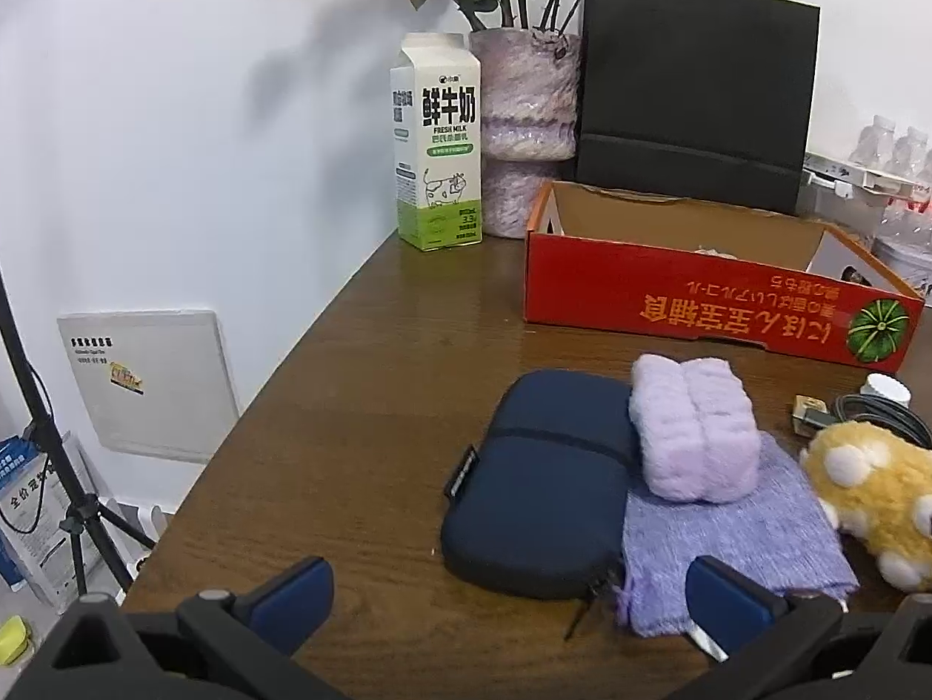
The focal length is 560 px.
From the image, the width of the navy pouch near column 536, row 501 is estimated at 7.2 cm.
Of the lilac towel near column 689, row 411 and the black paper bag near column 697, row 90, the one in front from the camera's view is the lilac towel.
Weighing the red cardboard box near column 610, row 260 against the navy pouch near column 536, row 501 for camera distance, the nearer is the navy pouch.
